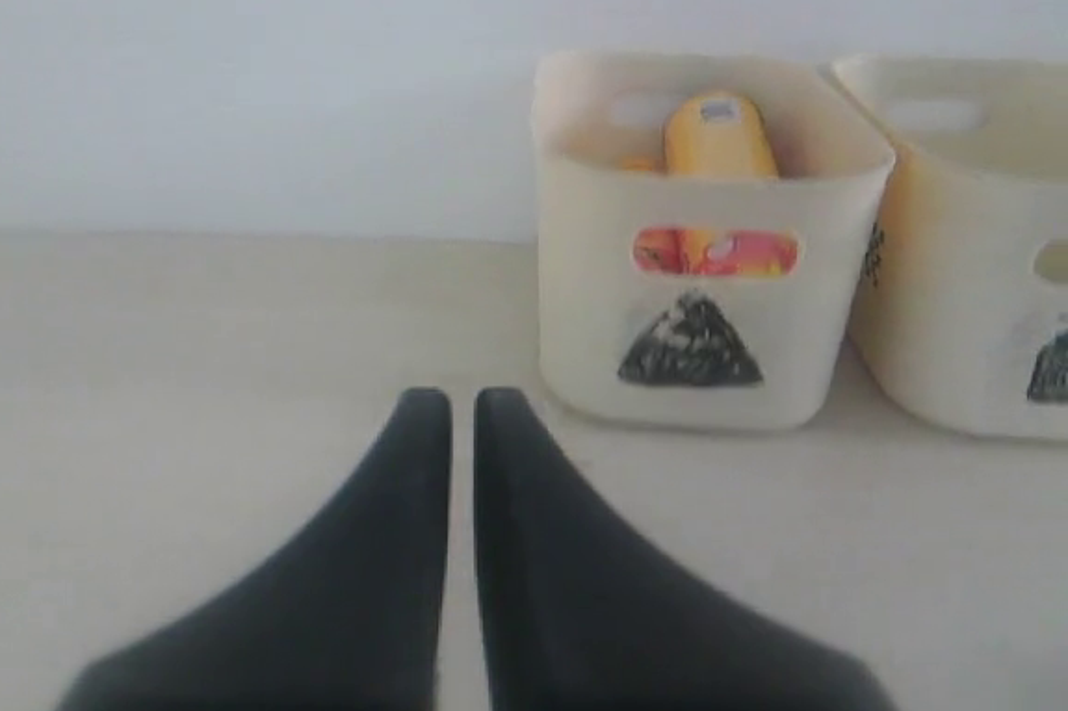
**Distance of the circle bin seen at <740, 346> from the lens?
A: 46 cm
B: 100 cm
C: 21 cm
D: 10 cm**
A

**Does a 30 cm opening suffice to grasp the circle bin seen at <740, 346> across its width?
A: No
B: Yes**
B

